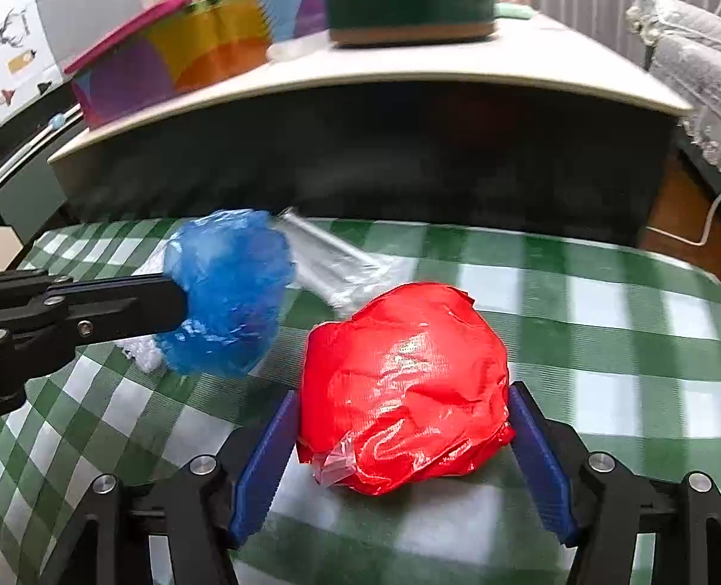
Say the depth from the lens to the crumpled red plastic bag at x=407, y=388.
10.3 cm or so.
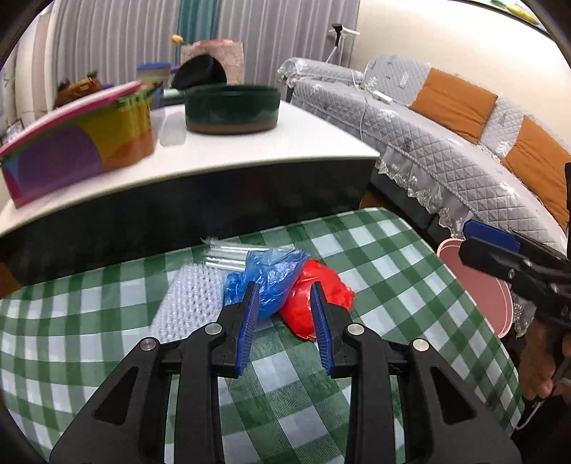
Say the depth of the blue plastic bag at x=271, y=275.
16.4 cm or so.
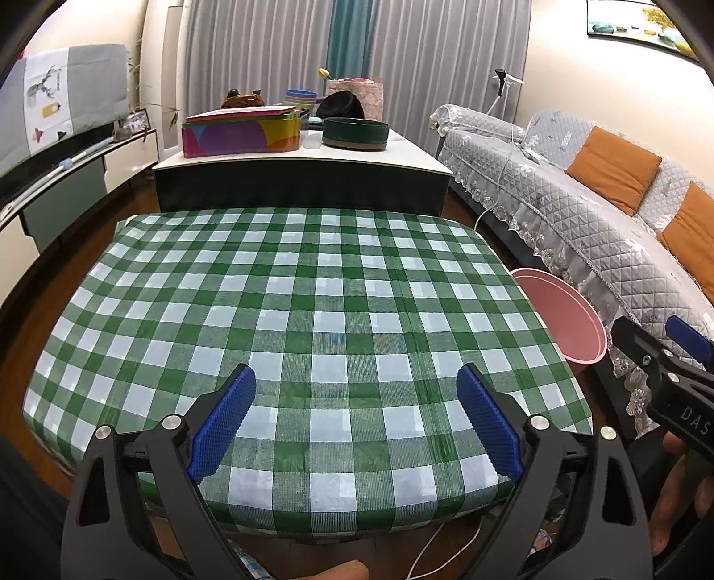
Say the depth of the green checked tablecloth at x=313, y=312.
29.6 cm or so.
